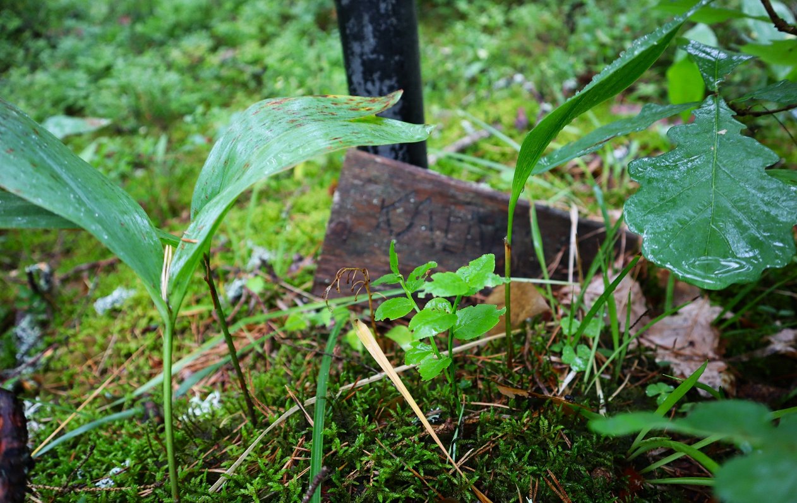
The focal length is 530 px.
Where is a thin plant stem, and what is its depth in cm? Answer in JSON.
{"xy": [228, 340], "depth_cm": 25.2}
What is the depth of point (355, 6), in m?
0.353
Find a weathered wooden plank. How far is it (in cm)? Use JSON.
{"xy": [435, 224], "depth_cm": 39.2}
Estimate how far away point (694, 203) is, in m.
0.232
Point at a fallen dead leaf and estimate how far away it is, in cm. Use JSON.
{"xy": [691, 344], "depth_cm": 33.4}
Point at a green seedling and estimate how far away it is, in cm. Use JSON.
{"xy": [440, 310], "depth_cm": 24.2}
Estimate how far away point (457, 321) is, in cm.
24.7
